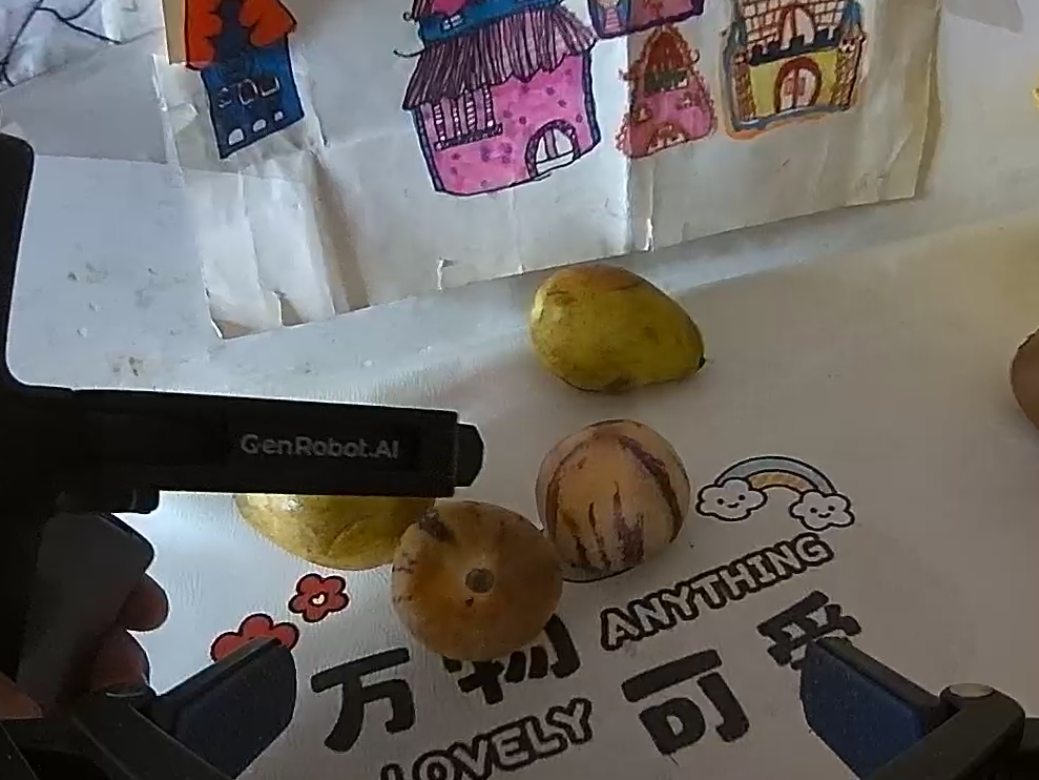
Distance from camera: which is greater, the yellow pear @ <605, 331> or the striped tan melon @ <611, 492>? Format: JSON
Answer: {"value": "yellow pear"}
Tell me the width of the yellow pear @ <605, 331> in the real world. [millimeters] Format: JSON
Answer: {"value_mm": 65}
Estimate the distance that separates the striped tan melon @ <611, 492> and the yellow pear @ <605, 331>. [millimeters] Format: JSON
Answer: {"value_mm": 85}
